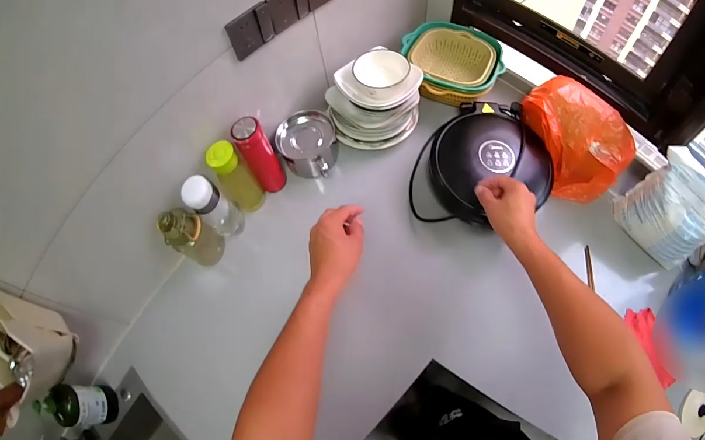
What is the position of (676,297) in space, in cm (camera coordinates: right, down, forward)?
(79.6, 21.4, 60.9)

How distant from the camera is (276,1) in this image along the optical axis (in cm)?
55.6

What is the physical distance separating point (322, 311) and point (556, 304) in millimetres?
309

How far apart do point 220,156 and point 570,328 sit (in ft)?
2.146

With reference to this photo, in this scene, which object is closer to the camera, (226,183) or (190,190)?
(190,190)

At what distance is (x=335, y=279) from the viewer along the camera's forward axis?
1.591 feet

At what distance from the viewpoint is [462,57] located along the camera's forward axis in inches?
35.09

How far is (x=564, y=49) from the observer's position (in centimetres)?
74.6

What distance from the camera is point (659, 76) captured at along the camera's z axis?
1.893 ft

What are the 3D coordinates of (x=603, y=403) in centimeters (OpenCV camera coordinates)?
(27.9, 22.5, 30.2)

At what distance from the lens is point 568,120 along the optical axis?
66.2 cm

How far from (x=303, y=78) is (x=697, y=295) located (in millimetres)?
1085

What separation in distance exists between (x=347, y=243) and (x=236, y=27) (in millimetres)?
419

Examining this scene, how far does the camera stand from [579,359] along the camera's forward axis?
0.368m

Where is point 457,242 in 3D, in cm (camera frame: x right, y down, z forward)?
(22.1, 4.9, 73.8)

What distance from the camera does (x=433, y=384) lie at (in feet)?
4.432

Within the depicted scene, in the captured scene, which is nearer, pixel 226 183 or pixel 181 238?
pixel 181 238

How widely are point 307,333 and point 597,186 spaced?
70.9 cm

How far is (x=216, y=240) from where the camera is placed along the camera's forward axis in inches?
30.82

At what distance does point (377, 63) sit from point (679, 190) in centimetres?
73.0
